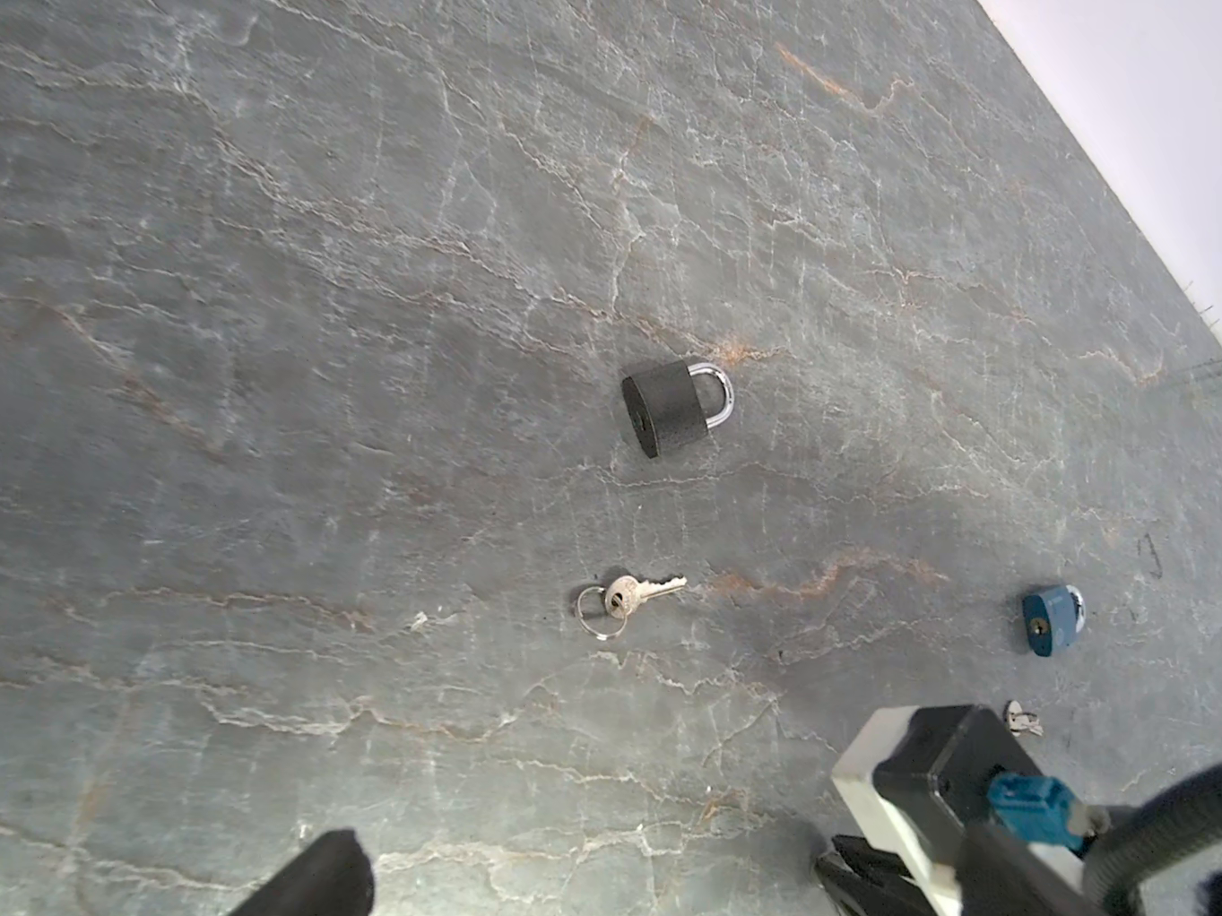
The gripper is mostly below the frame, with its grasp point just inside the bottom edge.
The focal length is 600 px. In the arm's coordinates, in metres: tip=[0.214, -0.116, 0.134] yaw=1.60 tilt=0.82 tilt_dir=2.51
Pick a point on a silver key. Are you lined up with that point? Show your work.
Silver key: at (629, 592)
Spot straight below the gripper: (432, 743)
Offset right in the picture ~ 0.072 m
Offset up in the picture ~ 0.047 m
Picture right, in the arm's axes = (cos(yaw), sin(yaw)) = (cos(1.60), sin(1.60)) = (-0.029, 1.000)
Picture up, in the arm's axes = (-sin(yaw), cos(yaw)) = (-1.000, -0.029)
Move = offset right * picture right + offset up * picture up = 0.072 * (-0.029, 1.000) + 0.047 * (-1.000, -0.029) = (-0.049, 0.071) m
New position = tip + move = (0.214, -0.116) + (-0.049, 0.071) = (0.165, -0.045) m
Distance to move = sqrt((-0.049)**2 + 0.071**2) = 0.086 m
Lined up (within 0.02 m)? 0.086 >= 0.02, so no
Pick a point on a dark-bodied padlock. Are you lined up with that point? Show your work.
Dark-bodied padlock: at (671, 421)
Spot straight below the gripper: (432, 743)
Offset right in the picture ~ 0.083 m
Offset up in the picture ~ 0.112 m
Picture right, in the arm's axes = (cos(yaw), sin(yaw)) = (cos(1.60), sin(1.60)) = (-0.029, 1.000)
Picture up, in the arm's axes = (-sin(yaw), cos(yaw)) = (-1.000, -0.029)
Move = offset right * picture right + offset up * picture up = 0.083 * (-0.029, 1.000) + 0.112 * (-1.000, -0.029) = (-0.114, 0.080) m
New position = tip + move = (0.214, -0.116) + (-0.114, 0.080) = (0.100, -0.036) m
Distance to move = sqrt((-0.114)**2 + 0.080**2) = 0.139 m
Lined up (within 0.02 m)? 0.139 >= 0.02, so no
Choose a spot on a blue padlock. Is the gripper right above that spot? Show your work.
Blue padlock: at (1053, 611)
Spot straight below the gripper: (432, 743)
Offset right in the picture ~ 0.376 m
Offset up in the picture ~ 0.042 m
Picture right, in the arm's axes = (cos(yaw), sin(yaw)) = (cos(1.60), sin(1.60)) = (-0.029, 1.000)
Picture up, in the arm's axes = (-sin(yaw), cos(yaw)) = (-1.000, -0.029)
Move = offset right * picture right + offset up * picture up = 0.376 * (-0.029, 1.000) + 0.042 * (-1.000, -0.029) = (-0.053, 0.375) m
New position = tip + move = (0.214, -0.116) + (-0.053, 0.375) = (0.161, 0.259) m
Distance to move = sqrt((-0.053)**2 + 0.375**2) = 0.379 m
Lined up (within 0.02 m)? 0.379 >= 0.02, so no
